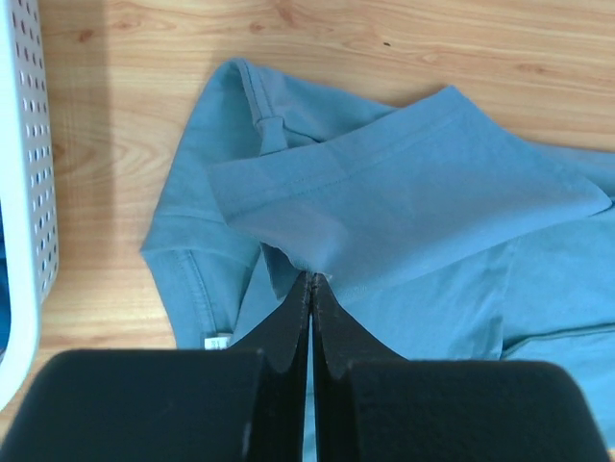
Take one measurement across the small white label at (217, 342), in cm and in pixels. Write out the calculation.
Real size ≈ 1.6 cm
Endpoints: (205, 342), (229, 342)
Apparent size = 229 − 205 = 24 px
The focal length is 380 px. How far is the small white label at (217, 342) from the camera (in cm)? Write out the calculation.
Distance from the camera = focal length × real size ÷ apparent size = 380 × 1.6 ÷ 24 = 25.3 cm
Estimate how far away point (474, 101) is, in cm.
26.5
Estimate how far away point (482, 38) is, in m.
0.256
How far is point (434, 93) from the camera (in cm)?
25.5
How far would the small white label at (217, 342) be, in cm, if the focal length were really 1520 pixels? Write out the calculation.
Distance from the camera = focal length × real size ÷ apparent size = 1520 × 1.6 ÷ 24 = 101.3 cm
